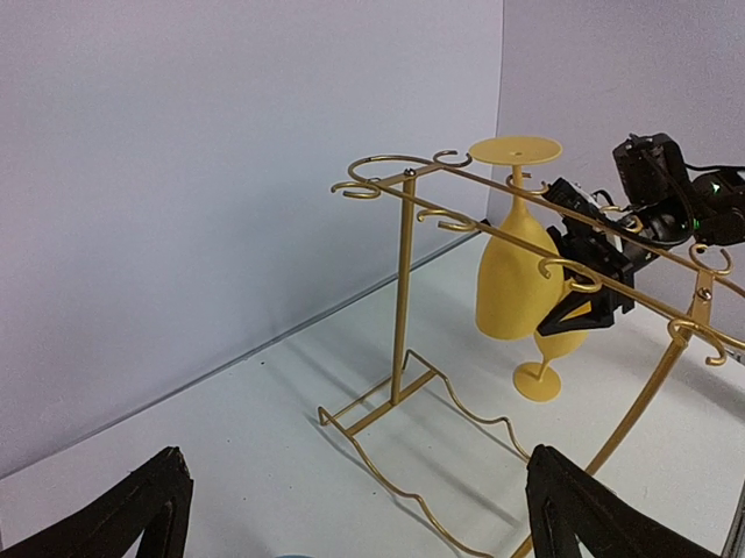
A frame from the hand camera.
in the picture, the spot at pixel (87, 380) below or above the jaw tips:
Above.
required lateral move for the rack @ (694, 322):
Right.
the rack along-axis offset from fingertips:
6.0 centimeters.
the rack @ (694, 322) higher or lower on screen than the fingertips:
Higher.
